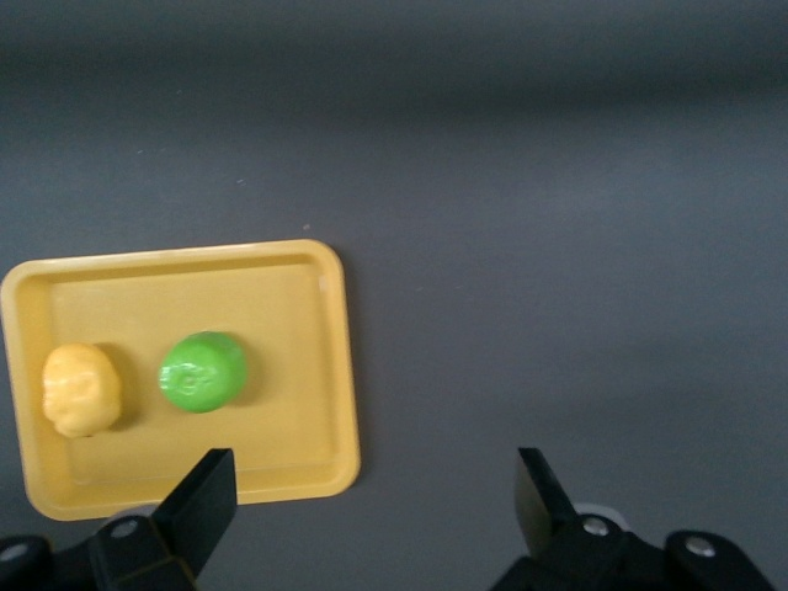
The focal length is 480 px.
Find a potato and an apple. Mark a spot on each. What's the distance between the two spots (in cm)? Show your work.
Potato: pixel (81, 389), depth ≈ 44.0 cm
Apple: pixel (203, 369), depth ≈ 43.3 cm
Gap in the image plane ≈ 11.9 cm
Depth gap = 44.0 - 43.3 = 0.7 cm
Straight-line distance = √(gap in the image plane² + depth gap²) = √(11.9² + 0.7²) = 11.9 cm
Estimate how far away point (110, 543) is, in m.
0.10
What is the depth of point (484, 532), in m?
0.53
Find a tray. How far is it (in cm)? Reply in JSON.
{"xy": [288, 331], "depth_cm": 50.0}
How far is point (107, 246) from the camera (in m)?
0.48
